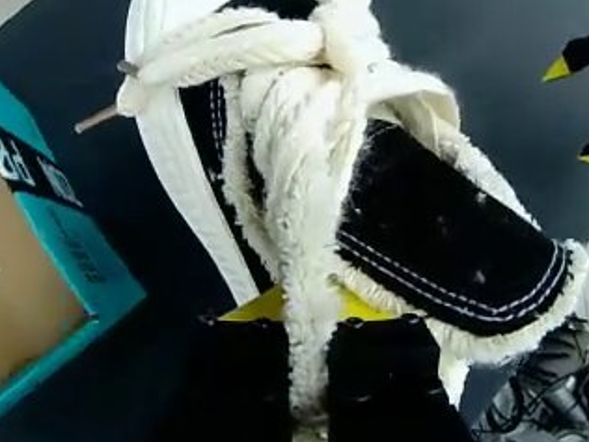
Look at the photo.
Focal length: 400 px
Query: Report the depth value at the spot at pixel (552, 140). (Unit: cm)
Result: 43.1
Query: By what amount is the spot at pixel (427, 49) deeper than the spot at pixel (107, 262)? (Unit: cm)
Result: 11.8
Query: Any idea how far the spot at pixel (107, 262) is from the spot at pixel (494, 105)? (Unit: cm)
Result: 44.7
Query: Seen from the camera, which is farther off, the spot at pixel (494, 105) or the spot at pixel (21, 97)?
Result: spot at pixel (494, 105)
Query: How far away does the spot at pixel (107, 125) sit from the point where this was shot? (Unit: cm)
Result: 34.7
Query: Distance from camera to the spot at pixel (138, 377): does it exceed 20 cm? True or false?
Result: True.
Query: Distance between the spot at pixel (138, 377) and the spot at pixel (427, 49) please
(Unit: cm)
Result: 46.9
